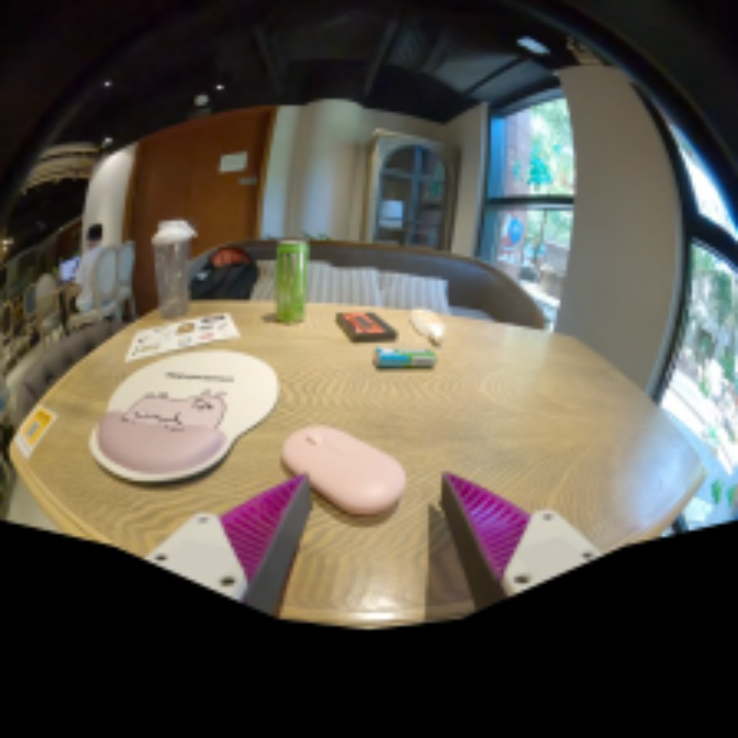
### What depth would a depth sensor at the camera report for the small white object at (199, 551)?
approx. 6.9 cm

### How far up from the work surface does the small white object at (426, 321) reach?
approx. 2.2 cm

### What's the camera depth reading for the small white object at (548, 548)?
approx. 6.7 cm

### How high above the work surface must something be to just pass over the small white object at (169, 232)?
approx. 20.6 cm

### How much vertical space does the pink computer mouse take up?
approx. 2.4 cm

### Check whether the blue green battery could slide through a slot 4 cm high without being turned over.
yes

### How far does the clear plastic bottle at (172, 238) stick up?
approx. 19.5 cm

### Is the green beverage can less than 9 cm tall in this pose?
no

